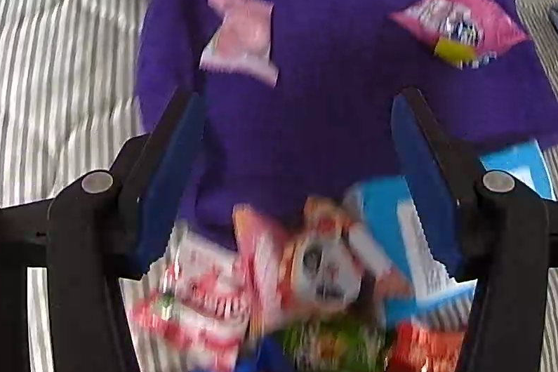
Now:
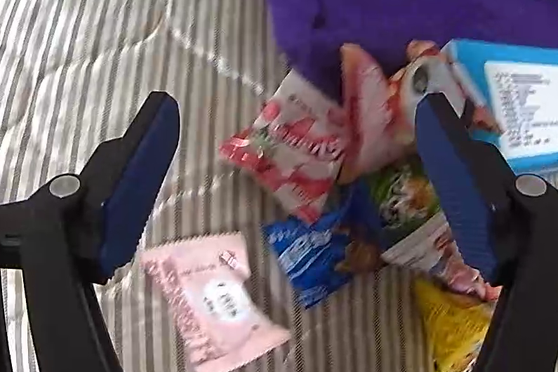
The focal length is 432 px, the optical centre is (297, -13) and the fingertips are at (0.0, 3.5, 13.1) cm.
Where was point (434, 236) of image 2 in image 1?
out of view
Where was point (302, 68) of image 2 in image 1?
[197, 228]
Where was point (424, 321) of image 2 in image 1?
out of view
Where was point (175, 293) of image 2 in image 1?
out of view
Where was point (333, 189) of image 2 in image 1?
[244, 342]
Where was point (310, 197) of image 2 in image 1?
[221, 355]
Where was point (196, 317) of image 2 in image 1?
out of view
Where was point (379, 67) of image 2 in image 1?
[271, 236]
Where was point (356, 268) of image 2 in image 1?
out of view
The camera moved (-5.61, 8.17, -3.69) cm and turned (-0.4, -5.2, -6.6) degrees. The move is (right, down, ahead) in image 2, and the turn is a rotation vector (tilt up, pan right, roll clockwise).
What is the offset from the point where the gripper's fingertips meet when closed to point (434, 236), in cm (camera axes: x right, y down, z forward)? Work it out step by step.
Same point in image 1: out of view, so can't triangulate
Estimated depth ≈ 18.3 cm
Right of the camera ≈ 6.9 cm
Down from the camera ≈ 12.5 cm
Offset = (right, down, depth) - fingertips = (6.9, 12.5, 18.3) - (0.0, 3.5, 13.1) = (6.9, 9.0, 5.2) cm
Between the fingers? no
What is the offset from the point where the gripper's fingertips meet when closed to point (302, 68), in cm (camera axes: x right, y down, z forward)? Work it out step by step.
Same point in image 1: (197, 228)
Lens distortion: too large to triangulate
Estimated depth ≈ 25.2 cm
Right of the camera = (x - centre x) * depth / focal length = (302 - 297) * 25.2 / 432 = 0.3 cm
Down from the camera = (y - centre y) * depth / focal length = (68 - (-13)) * 25.2 / 432 = 4.7 cm
Offset = (right, down, depth) - fingertips = (0.3, 4.7, 25.2) - (0.0, 3.5, 13.1) = (0.3, 1.2, 12.1) cm
Between the fingers? no
